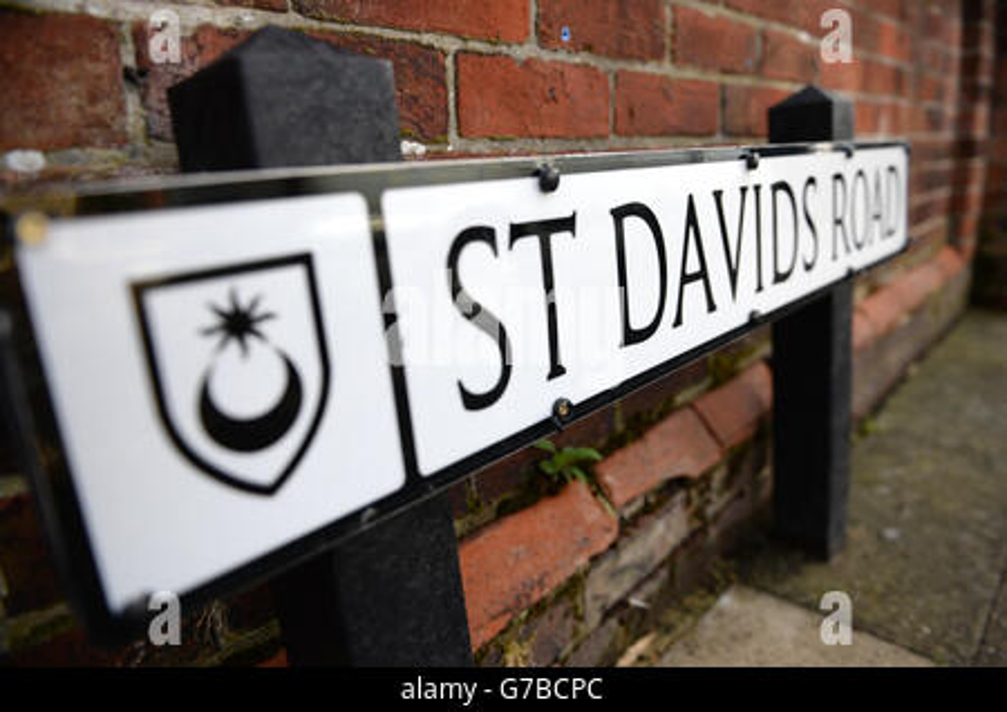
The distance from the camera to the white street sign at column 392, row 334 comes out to 59.1 centimeters.
